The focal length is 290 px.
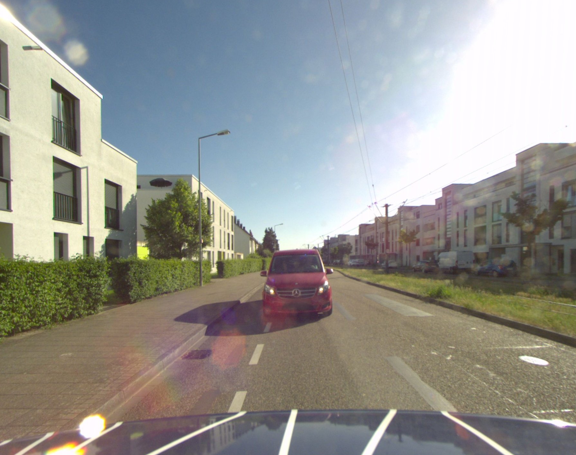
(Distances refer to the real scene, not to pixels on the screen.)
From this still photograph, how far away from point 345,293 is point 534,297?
289 inches

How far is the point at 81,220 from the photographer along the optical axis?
1263cm

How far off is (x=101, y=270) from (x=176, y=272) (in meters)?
5.43

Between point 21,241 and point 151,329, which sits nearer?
point 151,329

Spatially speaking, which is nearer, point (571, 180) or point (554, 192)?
point (571, 180)

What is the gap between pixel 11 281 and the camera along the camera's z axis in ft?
17.7

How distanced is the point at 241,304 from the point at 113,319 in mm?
4492

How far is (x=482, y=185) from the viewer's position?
4086 cm

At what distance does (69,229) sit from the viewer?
39.0 feet

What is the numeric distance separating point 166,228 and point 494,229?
3796cm

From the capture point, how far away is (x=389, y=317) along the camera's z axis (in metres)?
7.71

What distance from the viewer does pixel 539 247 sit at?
1021 inches

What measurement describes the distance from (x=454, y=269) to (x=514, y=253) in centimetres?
812

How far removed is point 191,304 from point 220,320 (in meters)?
3.00

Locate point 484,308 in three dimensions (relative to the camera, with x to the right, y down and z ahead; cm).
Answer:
(532, 218, 753)

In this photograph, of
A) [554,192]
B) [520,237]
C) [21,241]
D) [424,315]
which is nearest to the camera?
[424,315]

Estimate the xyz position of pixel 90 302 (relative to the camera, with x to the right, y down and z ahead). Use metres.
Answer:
(-5.03, 1.94, 7.42)

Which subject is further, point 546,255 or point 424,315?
point 546,255

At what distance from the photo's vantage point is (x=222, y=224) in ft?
125

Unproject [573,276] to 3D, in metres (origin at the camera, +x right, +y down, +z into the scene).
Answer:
(22.81, 3.91, 22.36)

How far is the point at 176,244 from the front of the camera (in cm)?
1673

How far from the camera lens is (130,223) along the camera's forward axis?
53.6 feet

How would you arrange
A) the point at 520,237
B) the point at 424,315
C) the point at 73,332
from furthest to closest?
the point at 520,237 → the point at 424,315 → the point at 73,332
